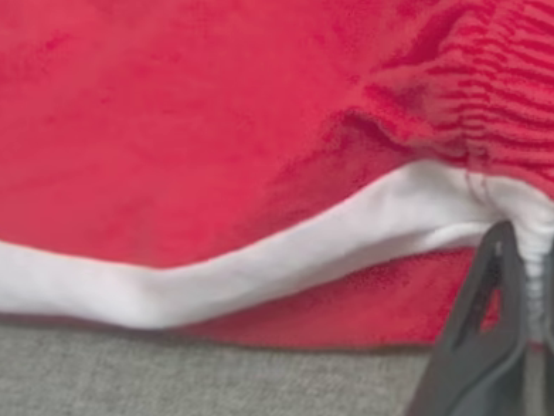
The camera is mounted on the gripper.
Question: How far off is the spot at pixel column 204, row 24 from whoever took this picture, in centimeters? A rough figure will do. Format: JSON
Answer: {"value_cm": 16}

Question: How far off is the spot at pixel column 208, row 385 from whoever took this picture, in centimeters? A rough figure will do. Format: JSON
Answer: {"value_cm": 13}

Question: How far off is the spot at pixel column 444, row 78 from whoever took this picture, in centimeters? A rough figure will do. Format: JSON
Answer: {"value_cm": 10}

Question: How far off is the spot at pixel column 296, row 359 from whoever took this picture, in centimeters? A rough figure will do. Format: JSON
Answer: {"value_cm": 12}

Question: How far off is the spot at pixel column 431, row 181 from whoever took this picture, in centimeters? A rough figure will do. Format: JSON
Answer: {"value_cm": 11}

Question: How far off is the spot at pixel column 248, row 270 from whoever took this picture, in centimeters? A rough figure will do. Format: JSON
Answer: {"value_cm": 12}

